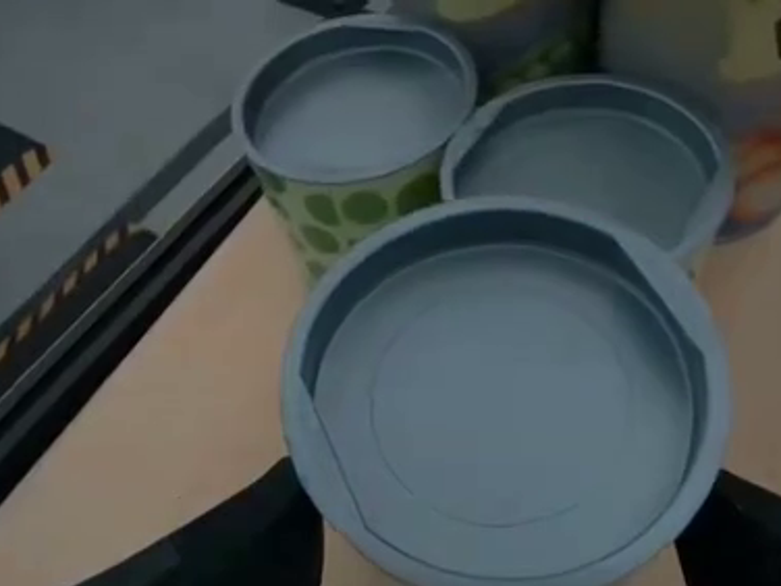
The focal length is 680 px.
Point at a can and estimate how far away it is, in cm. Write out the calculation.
Pixel: (503, 375)
Edges: (355, 250), (650, 558)
Apparent span = √((650 - 355)² + (558 - 250)²) = 426 px
Real span ≈ 6.0 cm
Depth = focal length · real span / apparent span = 680 · 6.0 / 426 = 9.6 cm
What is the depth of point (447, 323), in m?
0.10
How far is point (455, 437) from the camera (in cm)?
9.1
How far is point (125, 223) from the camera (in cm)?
141.6
